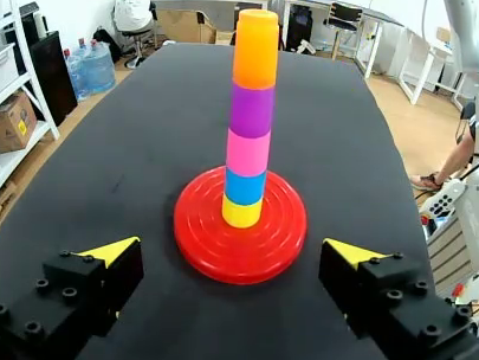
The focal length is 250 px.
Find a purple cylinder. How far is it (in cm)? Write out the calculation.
Position in the image: (251, 115)
Edge pixels: (231, 109), (272, 113)
Size in pixels = √((272 − 231)² + (113 − 109)²) = 41 px
Actual size ≈ 3.3 cm
Depth = focal length × actual size / size in pixels = 250 × 3.3 / 41 = 20.1 cm
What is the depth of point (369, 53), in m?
2.51
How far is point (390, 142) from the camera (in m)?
0.46
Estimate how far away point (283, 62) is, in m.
0.73
